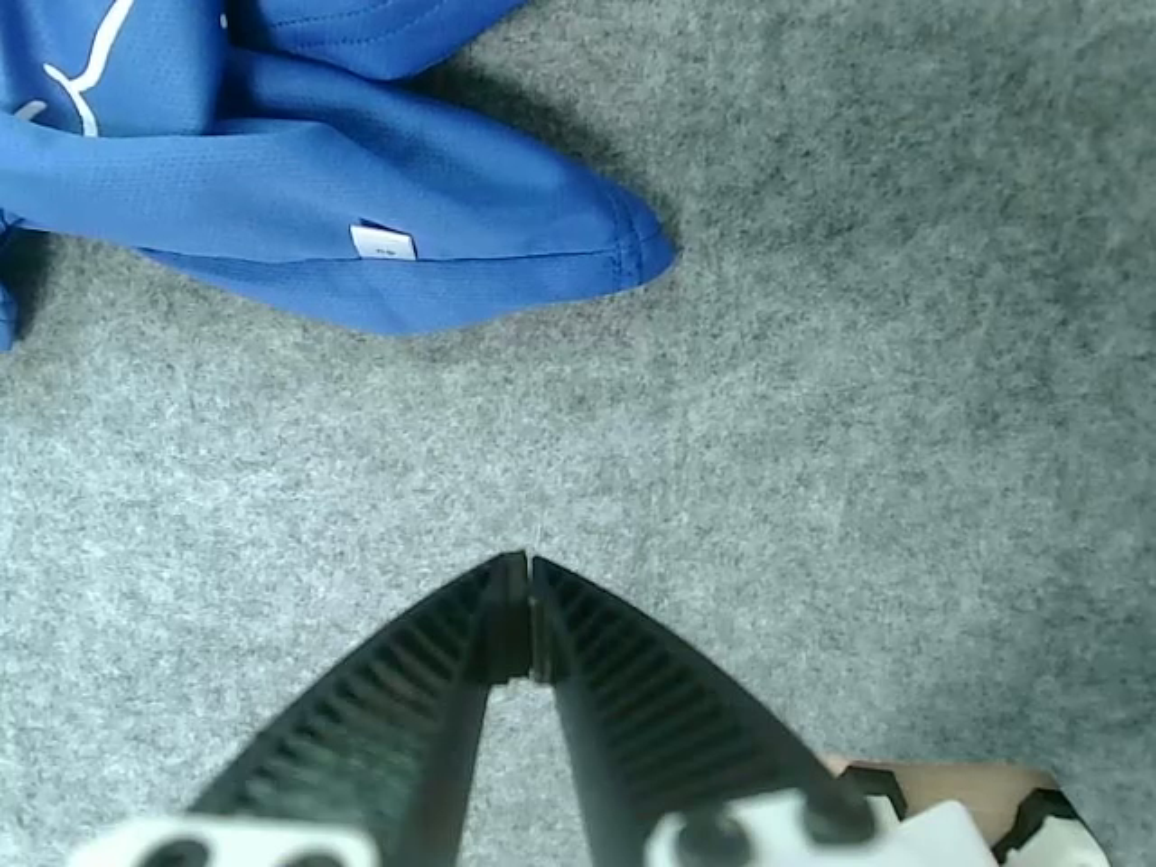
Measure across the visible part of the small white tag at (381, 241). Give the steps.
Real span: about 1.4 cm
Edges: (352, 240), (411, 243)
Span in pixels = sqrt((411 - 352)^2 + (243 - 240)^2) = 59 px
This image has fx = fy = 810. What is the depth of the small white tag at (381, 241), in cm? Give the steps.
Depth = focal length * real span / span in pixels = 810 * 1.4 / 59 = 19.2 cm
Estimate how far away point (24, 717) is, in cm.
27.9
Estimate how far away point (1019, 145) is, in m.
0.20
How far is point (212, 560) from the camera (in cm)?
25.7
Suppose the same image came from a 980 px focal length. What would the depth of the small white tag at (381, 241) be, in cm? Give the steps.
Depth = focal length * real span / span in pixels = 980 * 1.4 / 59 = 23.3 cm
